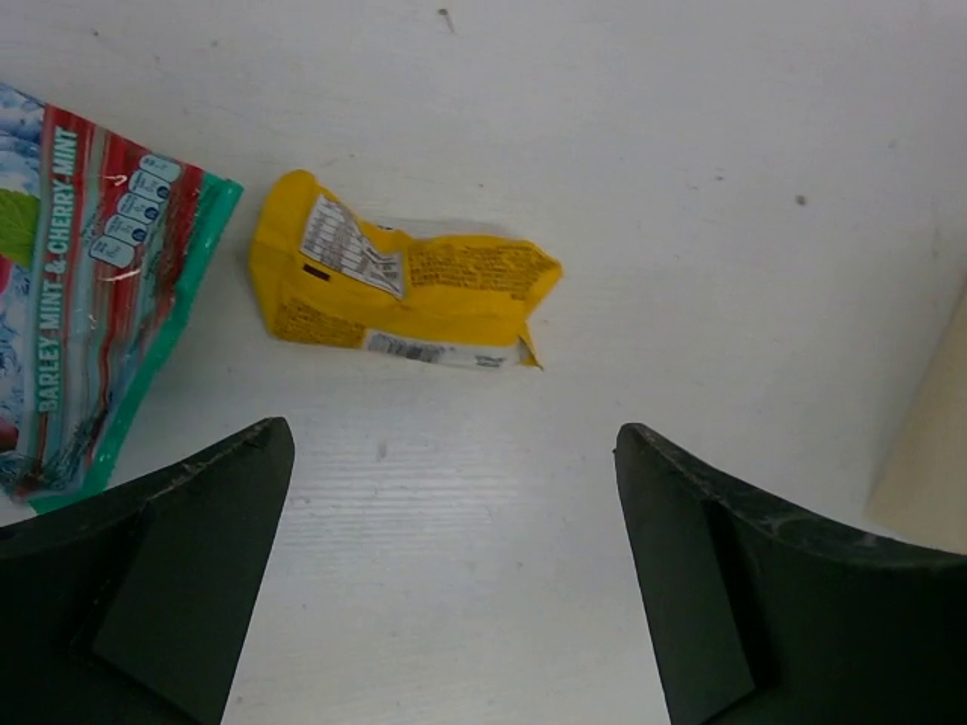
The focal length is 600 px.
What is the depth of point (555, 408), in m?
0.28
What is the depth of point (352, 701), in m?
0.26
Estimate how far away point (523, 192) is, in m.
0.26
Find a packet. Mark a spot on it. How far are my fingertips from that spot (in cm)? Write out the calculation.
Where the fingertips would meet: pixel (450, 435), depth ≈ 14.9 cm
Packet: pixel (340, 280), depth ≈ 20.5 cm
Forward = object depth − fingertip depth = 20.5 − 14.9 = 5.6 cm
Right of the fingertips ≈ -4.0 cm
Down from the fingertips ≈ -4.7 cm
Total distance = √(forward² + right² + down²) = √(5.6² + (-4.0)² + (-4.7)²) = 8.3 cm
